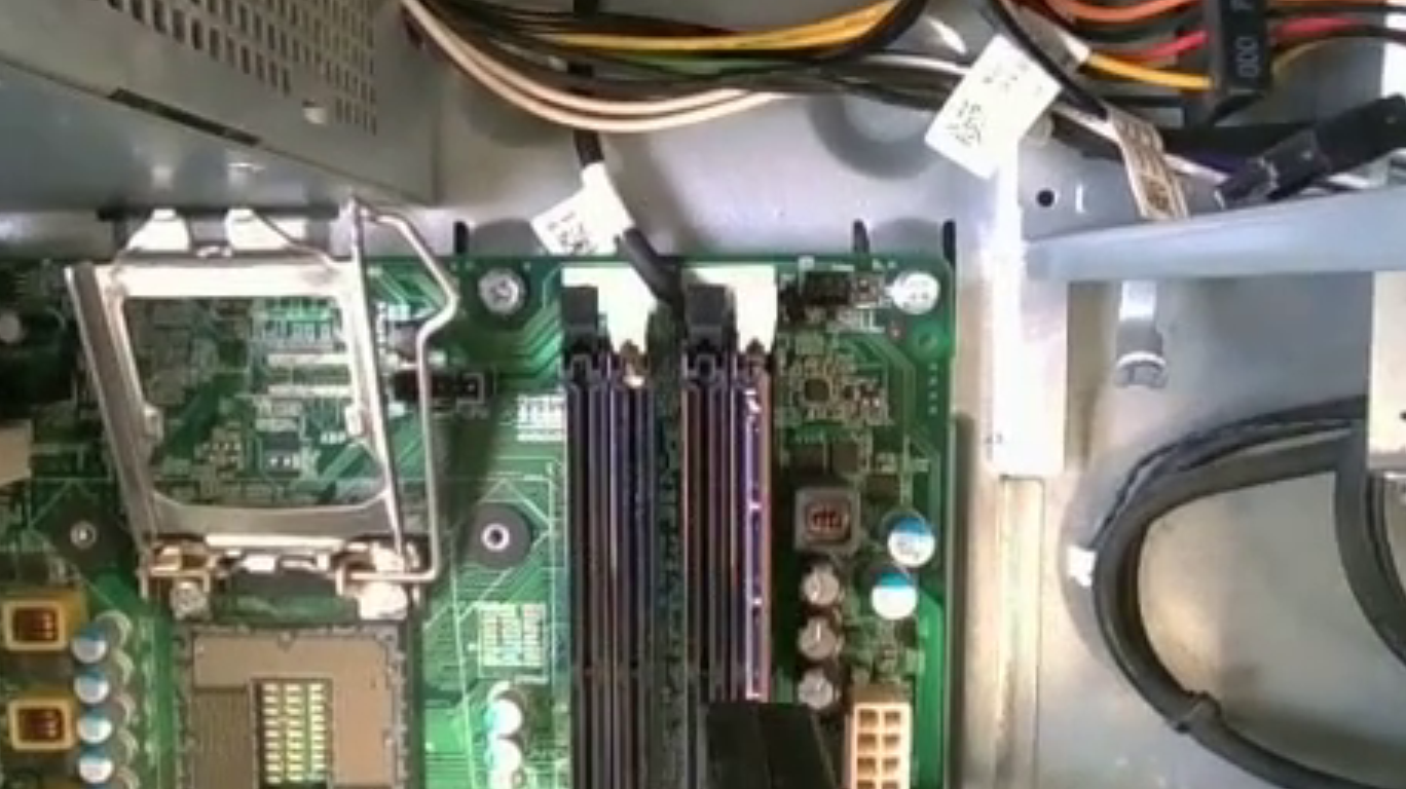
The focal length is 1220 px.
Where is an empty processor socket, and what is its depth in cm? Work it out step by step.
Location: (288, 722)
Edge pixels: (192, 736), (402, 736)
Apparent span = 402 − 192 = 210 px
True span ≈ 3.8 cm
Depth = focal length × true span ÷ apparent span = 1220 × 3.8 ÷ 210 = 22.1 cm
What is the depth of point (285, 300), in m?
0.21
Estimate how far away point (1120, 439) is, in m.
0.23
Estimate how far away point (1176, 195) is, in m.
0.18
